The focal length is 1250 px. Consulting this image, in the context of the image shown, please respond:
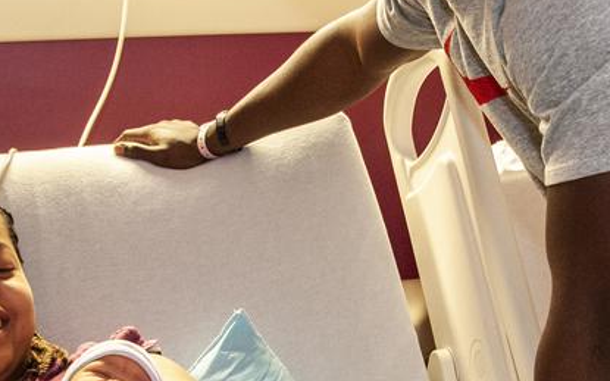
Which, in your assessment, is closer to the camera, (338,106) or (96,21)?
(338,106)

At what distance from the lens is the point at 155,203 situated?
7.05 feet

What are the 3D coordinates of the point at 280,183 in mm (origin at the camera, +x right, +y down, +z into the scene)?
(-45, -13, 2215)

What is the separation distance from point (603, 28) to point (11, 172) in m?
1.25

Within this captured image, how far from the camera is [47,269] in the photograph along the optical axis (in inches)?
80.8

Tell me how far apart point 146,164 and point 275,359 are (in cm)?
44

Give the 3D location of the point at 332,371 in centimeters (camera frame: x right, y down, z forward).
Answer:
(5, 30, 208)

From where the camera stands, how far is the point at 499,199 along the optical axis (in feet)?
6.44

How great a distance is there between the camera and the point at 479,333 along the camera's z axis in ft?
6.55

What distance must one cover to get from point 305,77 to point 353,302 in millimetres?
413

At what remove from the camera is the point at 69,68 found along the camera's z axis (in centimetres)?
260

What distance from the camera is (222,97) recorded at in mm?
2729

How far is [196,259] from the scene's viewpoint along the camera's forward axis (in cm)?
212

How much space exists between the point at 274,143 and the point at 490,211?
0.48 metres

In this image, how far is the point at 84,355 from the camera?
1.67 meters

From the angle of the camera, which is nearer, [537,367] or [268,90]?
[537,367]

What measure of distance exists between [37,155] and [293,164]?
0.45 meters

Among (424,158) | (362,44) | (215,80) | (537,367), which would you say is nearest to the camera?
(537,367)

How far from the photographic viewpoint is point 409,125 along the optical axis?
2345 millimetres

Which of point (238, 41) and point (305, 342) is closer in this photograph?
point (305, 342)

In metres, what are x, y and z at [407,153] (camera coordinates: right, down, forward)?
(0.19, -0.07, 2.33)

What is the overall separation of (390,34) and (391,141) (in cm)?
57

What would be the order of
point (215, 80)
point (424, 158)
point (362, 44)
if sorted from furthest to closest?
1. point (215, 80)
2. point (424, 158)
3. point (362, 44)
